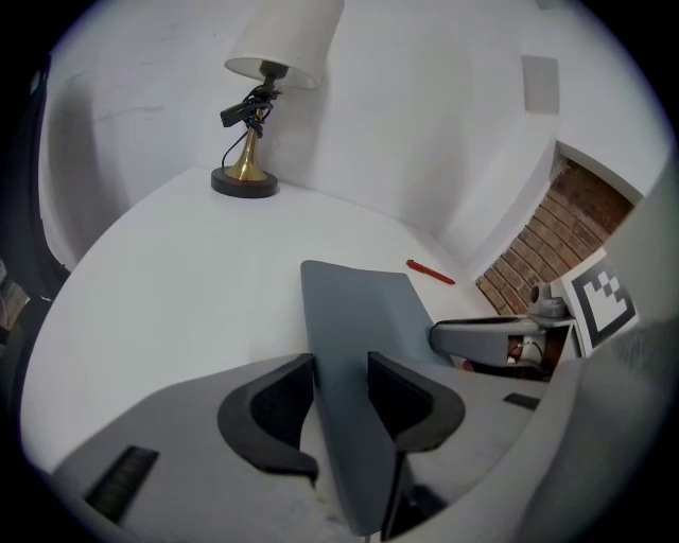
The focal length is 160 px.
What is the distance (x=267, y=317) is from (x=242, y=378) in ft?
0.21

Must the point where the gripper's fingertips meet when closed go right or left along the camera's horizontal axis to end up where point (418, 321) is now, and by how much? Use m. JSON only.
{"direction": "right", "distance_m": 0.078}

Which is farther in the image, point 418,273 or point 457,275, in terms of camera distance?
point 457,275

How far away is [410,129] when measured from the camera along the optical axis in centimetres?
32.6

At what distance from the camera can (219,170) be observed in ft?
0.78

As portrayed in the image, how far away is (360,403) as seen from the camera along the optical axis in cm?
10.1

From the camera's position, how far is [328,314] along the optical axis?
0.14 m

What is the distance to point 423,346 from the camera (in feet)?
0.47

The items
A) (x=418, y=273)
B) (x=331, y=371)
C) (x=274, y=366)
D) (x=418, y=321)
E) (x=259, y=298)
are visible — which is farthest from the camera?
(x=418, y=273)

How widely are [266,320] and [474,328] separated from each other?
174 millimetres

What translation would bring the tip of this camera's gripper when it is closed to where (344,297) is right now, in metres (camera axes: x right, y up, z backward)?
(-0.004, 0.027, -0.040)

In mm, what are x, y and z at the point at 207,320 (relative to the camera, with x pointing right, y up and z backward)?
(-100, -38, -97)

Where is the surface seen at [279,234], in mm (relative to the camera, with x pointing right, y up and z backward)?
(-83, 48, -207)

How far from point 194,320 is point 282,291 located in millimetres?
79

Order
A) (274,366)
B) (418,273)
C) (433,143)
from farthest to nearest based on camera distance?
(433,143), (418,273), (274,366)

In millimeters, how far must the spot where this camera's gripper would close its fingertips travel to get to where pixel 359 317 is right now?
36

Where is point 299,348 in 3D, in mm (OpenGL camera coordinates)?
(-32, -61, -115)

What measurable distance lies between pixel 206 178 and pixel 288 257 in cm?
28.1

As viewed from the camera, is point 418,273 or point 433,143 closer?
point 418,273

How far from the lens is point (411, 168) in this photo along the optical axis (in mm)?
407

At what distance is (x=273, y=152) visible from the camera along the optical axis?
0.31 m

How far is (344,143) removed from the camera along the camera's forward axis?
332mm

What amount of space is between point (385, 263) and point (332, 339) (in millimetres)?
177

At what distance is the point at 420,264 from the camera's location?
0.996ft

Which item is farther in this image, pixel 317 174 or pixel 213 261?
pixel 317 174

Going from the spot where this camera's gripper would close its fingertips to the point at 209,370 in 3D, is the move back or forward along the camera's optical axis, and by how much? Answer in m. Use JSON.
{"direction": "back", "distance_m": 0.034}

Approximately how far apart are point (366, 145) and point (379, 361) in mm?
454
